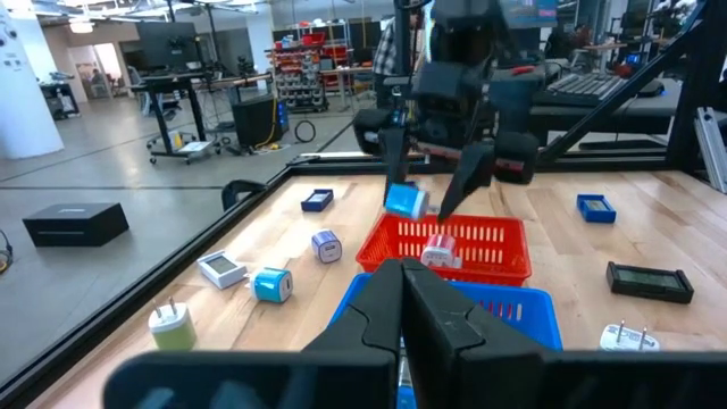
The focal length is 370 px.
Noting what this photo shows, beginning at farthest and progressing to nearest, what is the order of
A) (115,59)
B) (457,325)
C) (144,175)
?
(115,59) > (144,175) > (457,325)

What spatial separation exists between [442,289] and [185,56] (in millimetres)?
4166

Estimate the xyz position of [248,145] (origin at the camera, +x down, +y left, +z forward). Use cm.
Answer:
(-71.6, 137.4, 425.7)

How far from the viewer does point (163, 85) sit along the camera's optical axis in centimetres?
354.8

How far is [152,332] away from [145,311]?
0.090m

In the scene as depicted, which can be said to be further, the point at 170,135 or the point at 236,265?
the point at 170,135

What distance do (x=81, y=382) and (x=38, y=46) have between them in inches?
241.67

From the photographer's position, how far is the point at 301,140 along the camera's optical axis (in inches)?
178.84

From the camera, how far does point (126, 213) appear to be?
2908 mm

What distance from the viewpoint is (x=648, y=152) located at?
68.0cm

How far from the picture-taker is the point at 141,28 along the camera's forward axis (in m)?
3.310

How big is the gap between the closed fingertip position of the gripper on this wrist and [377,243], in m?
0.275

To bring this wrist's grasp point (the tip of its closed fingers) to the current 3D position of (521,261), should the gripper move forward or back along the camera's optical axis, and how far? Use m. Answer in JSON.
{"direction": "forward", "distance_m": 0.214}

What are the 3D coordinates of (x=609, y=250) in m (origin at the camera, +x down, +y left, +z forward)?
(0.050, -0.281, 0.423)

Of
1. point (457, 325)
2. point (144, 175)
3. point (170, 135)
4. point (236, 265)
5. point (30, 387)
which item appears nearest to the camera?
point (457, 325)

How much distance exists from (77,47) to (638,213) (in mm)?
6297

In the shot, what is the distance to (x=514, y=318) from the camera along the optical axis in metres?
0.285

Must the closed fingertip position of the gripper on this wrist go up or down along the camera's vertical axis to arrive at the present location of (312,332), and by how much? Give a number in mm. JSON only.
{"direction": "down", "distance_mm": 96}

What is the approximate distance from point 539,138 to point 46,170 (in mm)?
5263

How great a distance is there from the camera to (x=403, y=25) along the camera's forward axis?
3.531ft

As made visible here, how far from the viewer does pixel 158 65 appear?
3437mm

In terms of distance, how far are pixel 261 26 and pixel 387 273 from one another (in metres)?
5.439

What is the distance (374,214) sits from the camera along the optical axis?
570 mm

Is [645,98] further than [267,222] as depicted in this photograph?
Yes

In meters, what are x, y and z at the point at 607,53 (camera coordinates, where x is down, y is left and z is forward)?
(-2.056, -3.212, 4.862)

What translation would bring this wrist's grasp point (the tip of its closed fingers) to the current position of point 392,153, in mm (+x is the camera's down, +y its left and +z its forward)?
(-73, -16, 259)

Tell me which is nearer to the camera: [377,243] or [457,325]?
[457,325]
